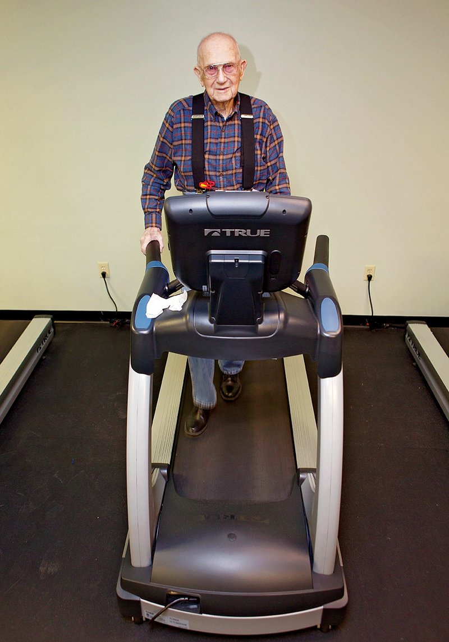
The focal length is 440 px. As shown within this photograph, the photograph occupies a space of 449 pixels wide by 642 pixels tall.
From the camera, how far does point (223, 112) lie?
1667 mm

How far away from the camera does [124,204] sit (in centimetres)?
251

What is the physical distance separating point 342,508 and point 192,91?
2037 mm

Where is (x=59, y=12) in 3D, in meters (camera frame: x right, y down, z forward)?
(-0.77, -1.44, 2.05)

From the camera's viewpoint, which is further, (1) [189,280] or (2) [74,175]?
(2) [74,175]

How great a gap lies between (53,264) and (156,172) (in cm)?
127

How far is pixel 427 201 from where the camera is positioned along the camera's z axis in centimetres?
245

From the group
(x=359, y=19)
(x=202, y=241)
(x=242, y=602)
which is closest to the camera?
(x=202, y=241)

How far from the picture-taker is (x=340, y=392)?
1.23 metres

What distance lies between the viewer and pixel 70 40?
2105 millimetres

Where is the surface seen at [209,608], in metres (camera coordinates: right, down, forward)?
(-0.04, 0.86, 1.30)

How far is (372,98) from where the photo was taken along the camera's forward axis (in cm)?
218

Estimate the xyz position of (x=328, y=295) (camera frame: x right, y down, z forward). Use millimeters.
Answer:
(292, -71, 1235)

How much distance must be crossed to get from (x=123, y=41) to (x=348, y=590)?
250cm

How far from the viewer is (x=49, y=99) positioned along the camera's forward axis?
2.25 metres

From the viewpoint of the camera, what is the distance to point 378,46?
6.77 feet

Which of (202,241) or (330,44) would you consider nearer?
(202,241)

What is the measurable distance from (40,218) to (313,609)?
2.37 meters

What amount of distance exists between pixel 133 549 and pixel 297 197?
114cm

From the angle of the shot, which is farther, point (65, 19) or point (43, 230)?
point (43, 230)

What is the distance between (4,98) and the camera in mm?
2264

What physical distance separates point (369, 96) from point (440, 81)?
0.34 m

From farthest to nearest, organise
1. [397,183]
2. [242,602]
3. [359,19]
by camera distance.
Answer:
[397,183] → [359,19] → [242,602]
